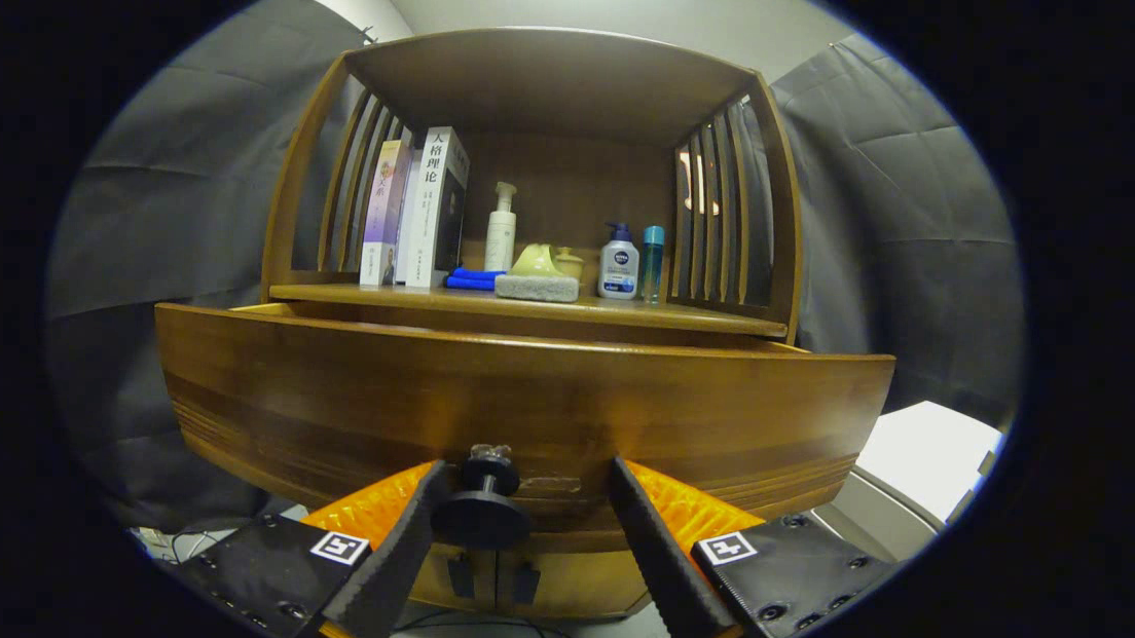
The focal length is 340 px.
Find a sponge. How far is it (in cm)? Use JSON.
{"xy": [513, 286], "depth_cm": 28.4}
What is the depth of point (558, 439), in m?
0.14
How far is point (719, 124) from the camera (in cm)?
37.1
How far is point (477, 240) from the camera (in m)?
0.60
